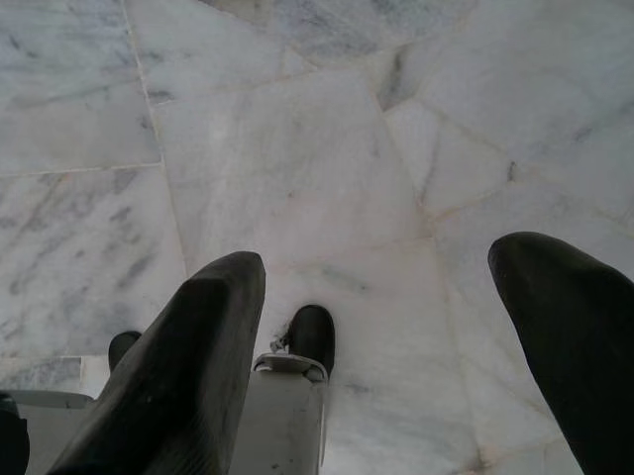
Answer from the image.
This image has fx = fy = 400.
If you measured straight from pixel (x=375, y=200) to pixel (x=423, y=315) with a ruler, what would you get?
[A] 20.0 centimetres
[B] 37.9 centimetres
[A] 20.0 centimetres
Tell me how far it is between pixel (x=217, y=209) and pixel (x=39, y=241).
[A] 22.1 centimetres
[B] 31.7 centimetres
[B] 31.7 centimetres
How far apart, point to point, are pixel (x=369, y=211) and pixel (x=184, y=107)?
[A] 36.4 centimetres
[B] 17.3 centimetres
[A] 36.4 centimetres
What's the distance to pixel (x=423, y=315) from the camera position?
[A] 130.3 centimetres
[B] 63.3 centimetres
[B] 63.3 centimetres
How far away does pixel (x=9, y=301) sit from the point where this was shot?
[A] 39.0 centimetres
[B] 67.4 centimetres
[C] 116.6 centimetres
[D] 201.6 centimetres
[B] 67.4 centimetres
